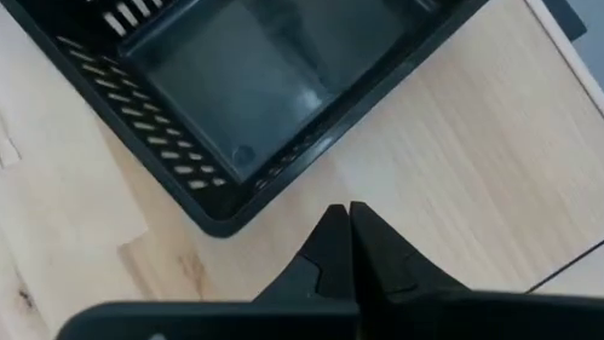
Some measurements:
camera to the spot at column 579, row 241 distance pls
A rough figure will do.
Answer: approximately 0.21 meters
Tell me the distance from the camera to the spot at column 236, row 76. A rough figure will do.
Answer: approximately 0.21 meters
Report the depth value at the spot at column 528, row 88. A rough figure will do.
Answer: approximately 0.21 meters
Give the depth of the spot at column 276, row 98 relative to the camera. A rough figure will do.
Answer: approximately 0.21 meters
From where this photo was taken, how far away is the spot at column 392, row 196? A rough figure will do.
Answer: approximately 0.21 meters
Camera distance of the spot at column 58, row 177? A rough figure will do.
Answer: approximately 0.21 meters
